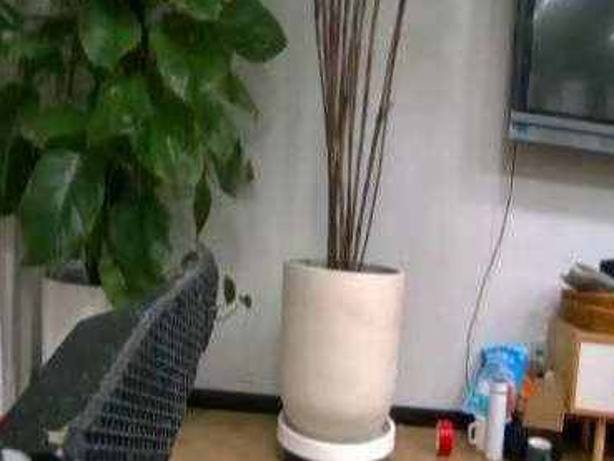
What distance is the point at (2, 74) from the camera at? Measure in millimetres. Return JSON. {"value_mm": 1759}
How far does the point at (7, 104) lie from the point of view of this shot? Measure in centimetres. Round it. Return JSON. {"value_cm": 162}
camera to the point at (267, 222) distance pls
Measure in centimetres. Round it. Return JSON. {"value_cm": 217}
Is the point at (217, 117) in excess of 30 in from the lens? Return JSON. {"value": true}
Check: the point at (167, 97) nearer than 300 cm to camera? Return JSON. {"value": true}
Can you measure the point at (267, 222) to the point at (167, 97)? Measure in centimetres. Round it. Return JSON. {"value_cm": 64}
